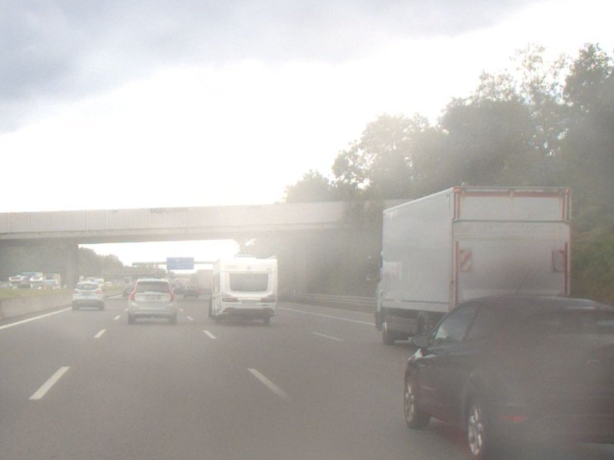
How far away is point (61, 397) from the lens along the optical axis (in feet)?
48.5

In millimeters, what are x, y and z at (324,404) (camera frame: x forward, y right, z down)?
(14188, 223, 2104)

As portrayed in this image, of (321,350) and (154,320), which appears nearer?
(321,350)

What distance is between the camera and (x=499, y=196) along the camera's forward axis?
23288mm

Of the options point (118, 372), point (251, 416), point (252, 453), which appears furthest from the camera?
point (118, 372)

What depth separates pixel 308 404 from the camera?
14.3m

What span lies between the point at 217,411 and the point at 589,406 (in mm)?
5889

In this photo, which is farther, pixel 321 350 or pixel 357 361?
pixel 321 350

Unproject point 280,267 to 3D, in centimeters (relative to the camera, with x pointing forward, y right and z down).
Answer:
(4299, -101, 138)

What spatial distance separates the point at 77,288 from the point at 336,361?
43.8 m

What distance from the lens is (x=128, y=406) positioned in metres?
14.0

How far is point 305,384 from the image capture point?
1740 centimetres

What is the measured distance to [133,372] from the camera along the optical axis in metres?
19.0

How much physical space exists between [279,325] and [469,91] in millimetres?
20820

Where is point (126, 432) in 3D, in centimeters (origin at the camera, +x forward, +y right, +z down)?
(1124, -183, 197)

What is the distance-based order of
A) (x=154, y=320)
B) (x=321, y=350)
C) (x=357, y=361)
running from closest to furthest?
(x=357, y=361), (x=321, y=350), (x=154, y=320)

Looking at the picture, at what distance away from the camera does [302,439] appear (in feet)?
36.4

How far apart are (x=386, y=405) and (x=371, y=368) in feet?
20.7

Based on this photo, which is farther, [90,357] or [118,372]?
[90,357]

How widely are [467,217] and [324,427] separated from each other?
11681 millimetres

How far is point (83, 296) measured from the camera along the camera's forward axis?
2525 inches

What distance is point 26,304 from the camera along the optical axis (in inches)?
2236

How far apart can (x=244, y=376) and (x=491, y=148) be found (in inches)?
301
